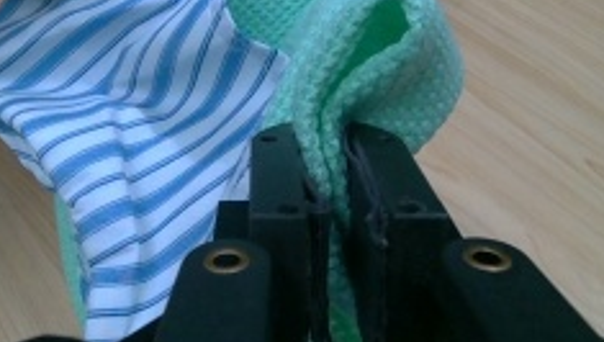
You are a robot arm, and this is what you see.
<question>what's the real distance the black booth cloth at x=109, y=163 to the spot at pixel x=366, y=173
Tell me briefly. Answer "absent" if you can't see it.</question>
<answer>absent</answer>
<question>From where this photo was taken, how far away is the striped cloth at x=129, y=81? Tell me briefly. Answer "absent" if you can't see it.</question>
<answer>The striped cloth at x=129, y=81 appears at a camera distance of 5.6 inches.</answer>
